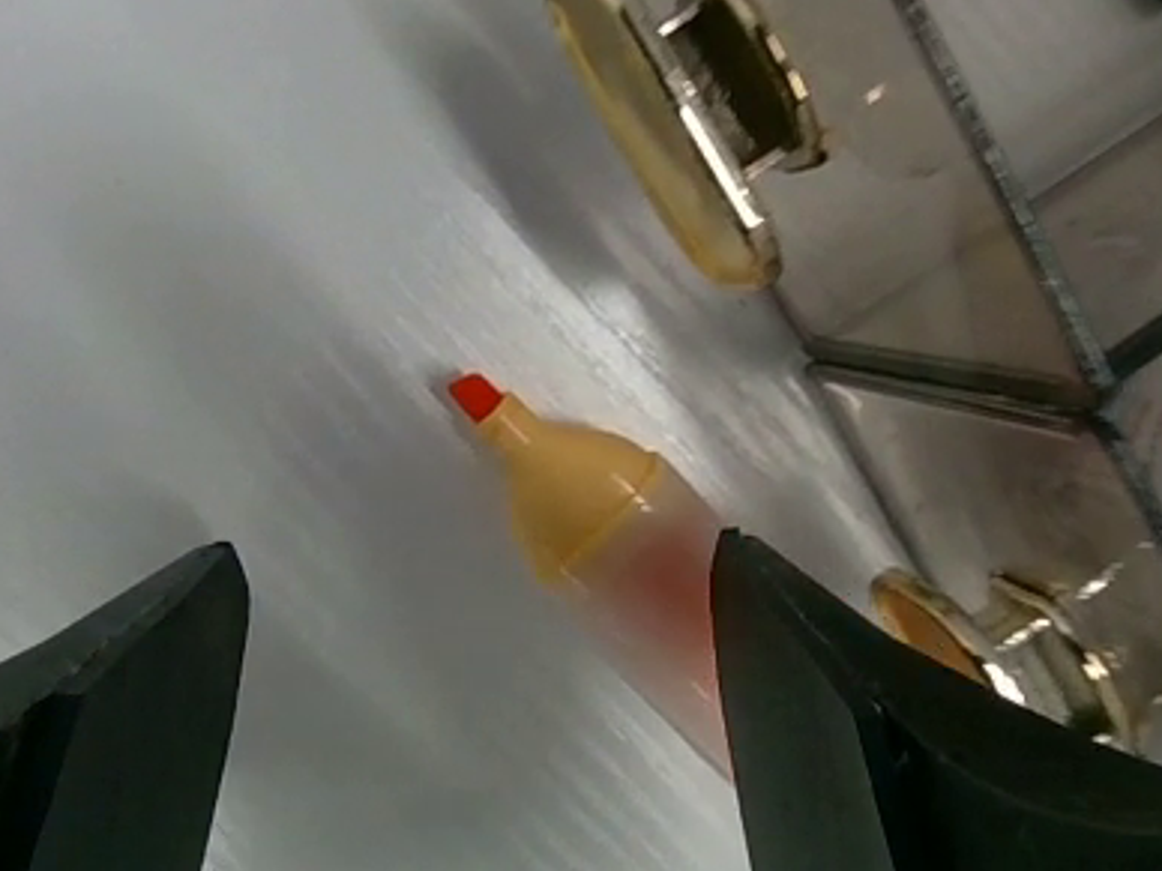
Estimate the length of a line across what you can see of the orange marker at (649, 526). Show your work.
Real size ≈ 2.2 cm
Edges: (574, 592), (693, 488)
Size in pixels = √((693 - 574)² + (592 - 488)²) = 158 px
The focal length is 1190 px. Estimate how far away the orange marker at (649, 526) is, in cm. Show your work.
Distance = focal length · real size / size in pixels = 1190 · 2.2 / 158 = 16.6 cm
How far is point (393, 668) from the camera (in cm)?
16.3
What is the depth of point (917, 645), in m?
0.14
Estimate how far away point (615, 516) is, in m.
0.16
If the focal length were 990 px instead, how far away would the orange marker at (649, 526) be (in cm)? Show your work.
Distance = focal length · real size / size in pixels = 990 · 2.2 / 158 = 13.8 cm
